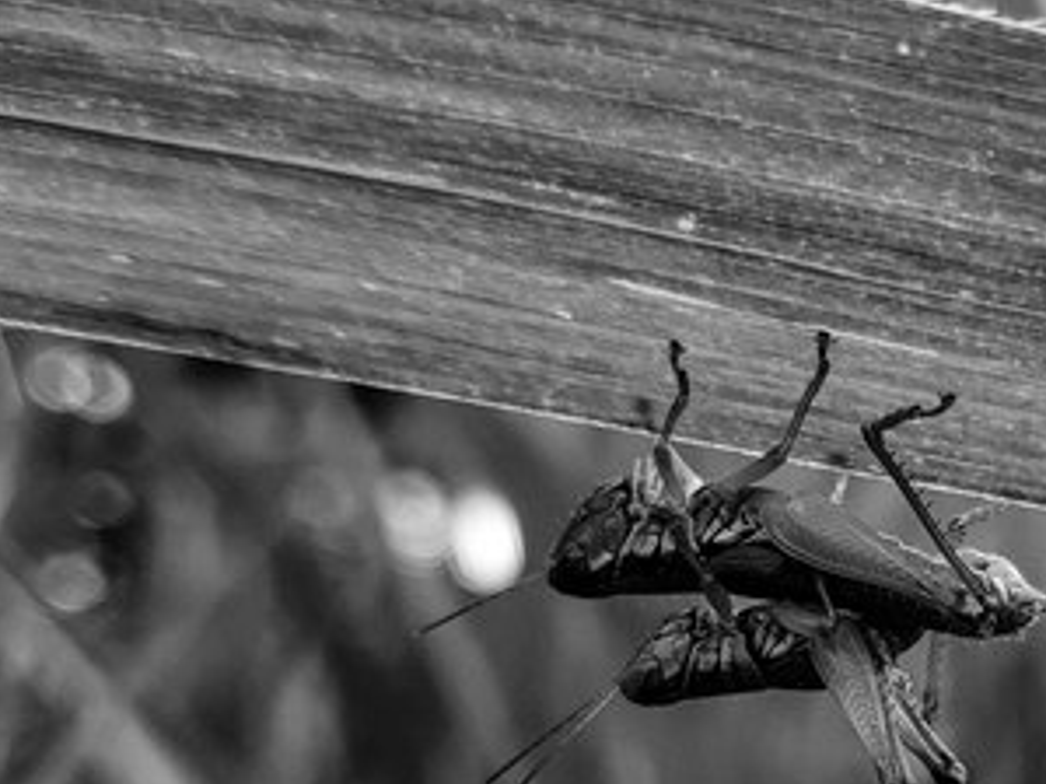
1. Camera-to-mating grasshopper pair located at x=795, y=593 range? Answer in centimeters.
Around 20.6 cm.
